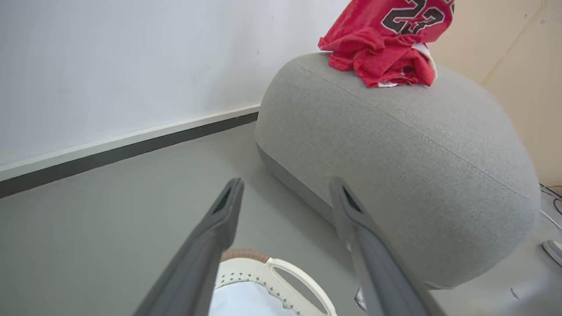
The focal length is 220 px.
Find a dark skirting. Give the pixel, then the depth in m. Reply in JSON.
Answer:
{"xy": [131, 149], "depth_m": 0.534}

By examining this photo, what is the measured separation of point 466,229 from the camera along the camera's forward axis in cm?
32.2

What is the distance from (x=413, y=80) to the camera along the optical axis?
409mm

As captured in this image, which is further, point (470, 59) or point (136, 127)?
point (470, 59)

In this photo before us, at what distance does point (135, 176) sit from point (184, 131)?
0.185 m

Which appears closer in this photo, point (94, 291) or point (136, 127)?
point (94, 291)

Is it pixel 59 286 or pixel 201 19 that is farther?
pixel 201 19

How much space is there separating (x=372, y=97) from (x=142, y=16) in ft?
1.505

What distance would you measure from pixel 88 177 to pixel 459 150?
2.395 ft

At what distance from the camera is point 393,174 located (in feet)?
1.177

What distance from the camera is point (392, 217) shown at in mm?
382

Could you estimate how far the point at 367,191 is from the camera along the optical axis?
39.5 cm

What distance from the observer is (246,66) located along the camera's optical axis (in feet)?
2.142

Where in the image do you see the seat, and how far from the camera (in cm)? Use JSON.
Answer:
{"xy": [395, 149], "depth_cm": 35.1}

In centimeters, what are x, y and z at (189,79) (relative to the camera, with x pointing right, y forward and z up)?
(-23.7, 54.5, 22.6)

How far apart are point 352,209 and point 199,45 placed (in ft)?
1.889

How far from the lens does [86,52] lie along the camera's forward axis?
1.192 ft

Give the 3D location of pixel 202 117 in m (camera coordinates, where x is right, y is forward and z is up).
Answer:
(-0.241, 0.644, 0.152)

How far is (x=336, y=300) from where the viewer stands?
16.59 inches
